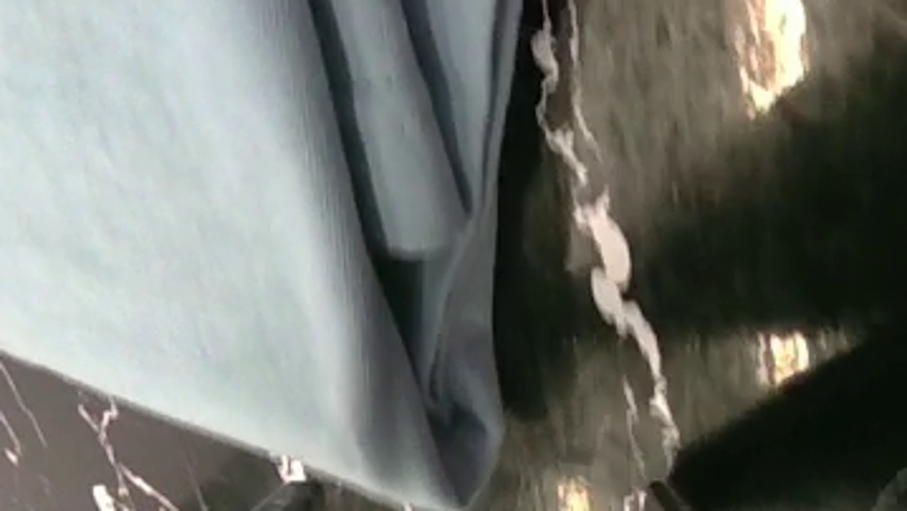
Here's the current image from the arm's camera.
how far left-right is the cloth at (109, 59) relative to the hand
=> Something like 5.1 centimetres to the left.
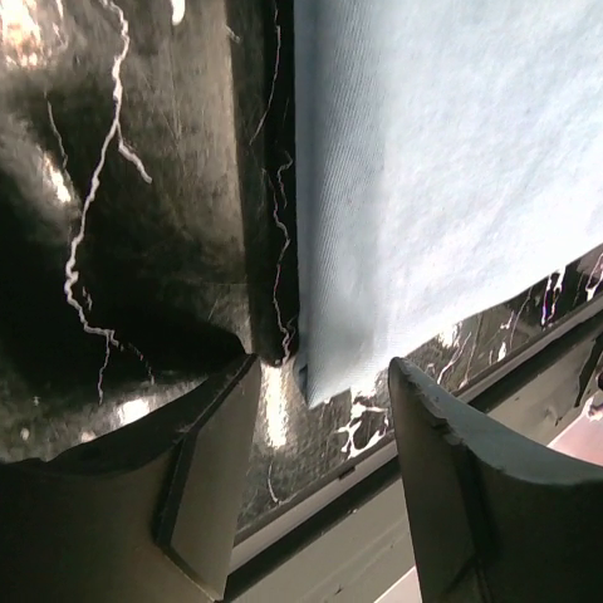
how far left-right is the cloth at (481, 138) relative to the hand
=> Something like 4.8 centimetres to the right.
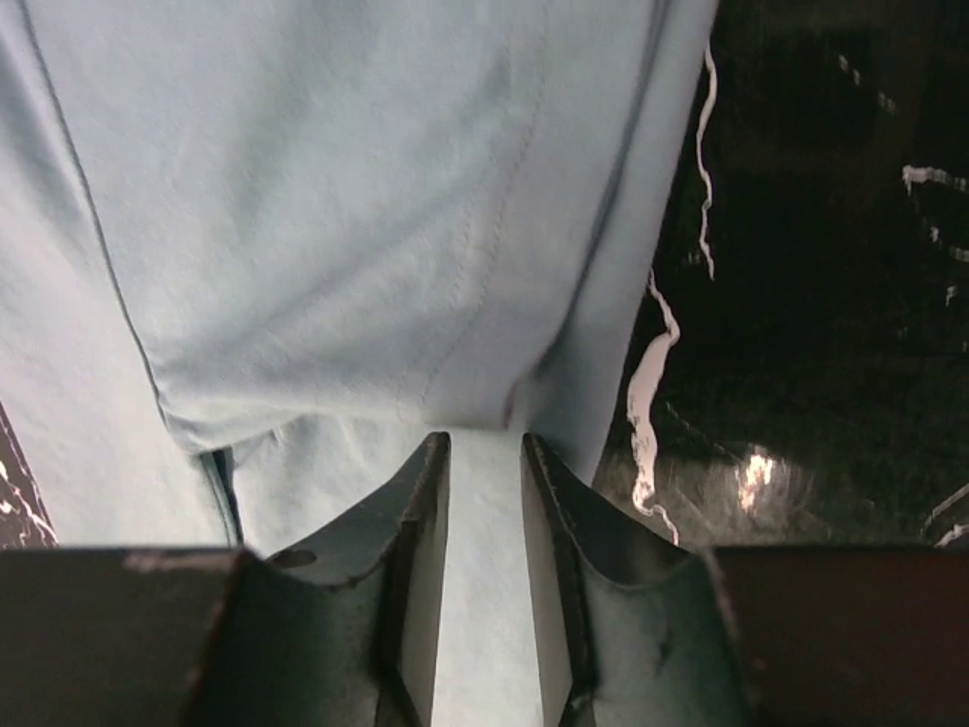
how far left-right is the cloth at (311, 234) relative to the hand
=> Something like 4.4 centimetres to the left.
